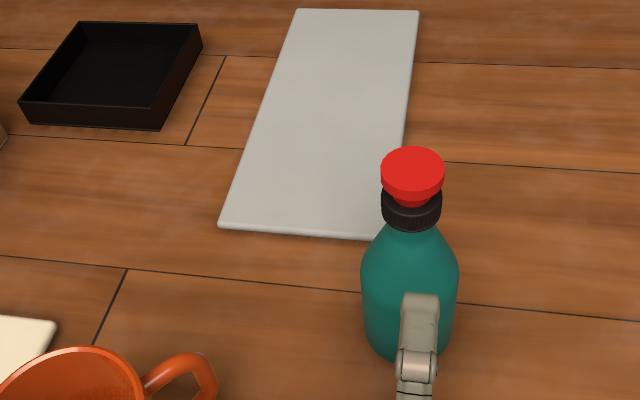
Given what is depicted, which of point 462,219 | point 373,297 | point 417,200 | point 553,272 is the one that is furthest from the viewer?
point 462,219

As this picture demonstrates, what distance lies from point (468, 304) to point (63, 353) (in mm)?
264

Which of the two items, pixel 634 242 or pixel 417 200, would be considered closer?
pixel 417 200

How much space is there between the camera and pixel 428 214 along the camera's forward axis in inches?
12.28

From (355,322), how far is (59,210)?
0.917ft

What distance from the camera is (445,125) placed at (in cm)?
55.7

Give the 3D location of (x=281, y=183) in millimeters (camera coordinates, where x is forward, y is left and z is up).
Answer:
(517, 32, 14)

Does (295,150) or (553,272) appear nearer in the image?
(553,272)

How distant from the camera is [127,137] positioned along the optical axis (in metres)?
0.586

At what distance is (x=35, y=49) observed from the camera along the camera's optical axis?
70.3cm

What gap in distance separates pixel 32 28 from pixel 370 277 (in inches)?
23.06

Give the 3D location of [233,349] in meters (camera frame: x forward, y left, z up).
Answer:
(0.426, 0.060, -0.104)

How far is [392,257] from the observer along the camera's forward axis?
34.1cm

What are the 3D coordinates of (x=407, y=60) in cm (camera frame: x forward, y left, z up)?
(61.3, -8.7, 13.9)

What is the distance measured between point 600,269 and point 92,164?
0.437 meters

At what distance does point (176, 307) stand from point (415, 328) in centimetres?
23.7

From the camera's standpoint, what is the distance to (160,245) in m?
0.494

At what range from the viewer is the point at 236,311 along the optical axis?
447 millimetres

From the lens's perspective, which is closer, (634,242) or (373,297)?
(373,297)

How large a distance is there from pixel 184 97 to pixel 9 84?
0.204 m

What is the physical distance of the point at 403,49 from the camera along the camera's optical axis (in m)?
0.626

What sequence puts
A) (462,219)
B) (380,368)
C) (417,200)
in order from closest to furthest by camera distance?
(417,200) → (380,368) → (462,219)

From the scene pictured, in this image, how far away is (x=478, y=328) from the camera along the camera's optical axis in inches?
16.54
